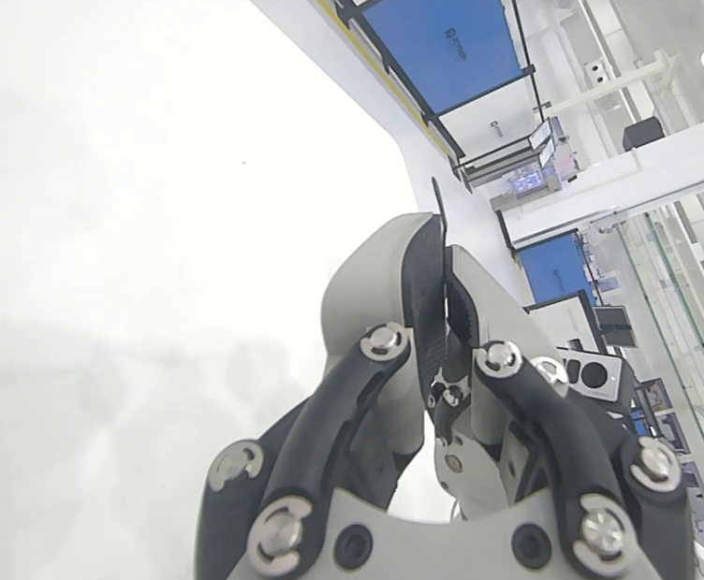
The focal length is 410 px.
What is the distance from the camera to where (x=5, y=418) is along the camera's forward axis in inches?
8.16

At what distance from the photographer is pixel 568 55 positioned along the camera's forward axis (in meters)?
3.797

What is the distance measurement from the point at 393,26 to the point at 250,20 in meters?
1.914

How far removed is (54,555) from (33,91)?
0.692 ft

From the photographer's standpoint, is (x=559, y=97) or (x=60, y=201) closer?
(x=60, y=201)

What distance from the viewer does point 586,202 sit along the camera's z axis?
3.215 m

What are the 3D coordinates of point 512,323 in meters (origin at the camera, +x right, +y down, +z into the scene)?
(0.041, 0.008, 0.100)

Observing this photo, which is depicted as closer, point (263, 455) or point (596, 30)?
point (263, 455)

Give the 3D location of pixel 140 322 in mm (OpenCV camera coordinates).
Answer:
(-110, 14, 263)

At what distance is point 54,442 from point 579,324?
47.25 inches

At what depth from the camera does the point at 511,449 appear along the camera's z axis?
0.283 feet

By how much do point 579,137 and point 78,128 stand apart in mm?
4752

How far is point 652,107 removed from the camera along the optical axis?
140.90 inches

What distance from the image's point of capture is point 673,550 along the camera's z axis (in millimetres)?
59

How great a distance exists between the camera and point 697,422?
4.092 meters

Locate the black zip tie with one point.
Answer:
(439, 202)

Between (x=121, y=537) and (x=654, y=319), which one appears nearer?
(x=121, y=537)

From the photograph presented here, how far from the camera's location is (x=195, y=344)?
0.954 feet
